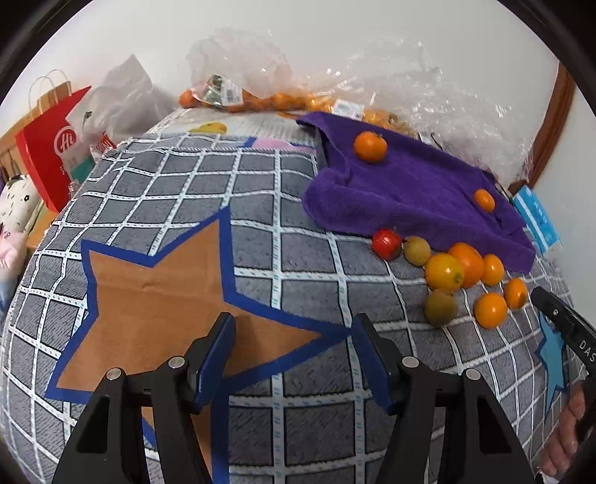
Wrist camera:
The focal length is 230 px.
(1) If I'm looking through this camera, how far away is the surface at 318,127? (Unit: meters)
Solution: 0.226 m
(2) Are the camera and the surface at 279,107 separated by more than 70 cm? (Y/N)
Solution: N
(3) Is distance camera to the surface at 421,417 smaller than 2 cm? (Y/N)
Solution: N
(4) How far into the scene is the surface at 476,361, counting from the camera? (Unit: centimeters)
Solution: 11.9 cm
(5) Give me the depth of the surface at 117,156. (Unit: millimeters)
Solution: 199 mm
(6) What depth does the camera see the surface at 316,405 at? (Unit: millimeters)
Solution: 97 mm
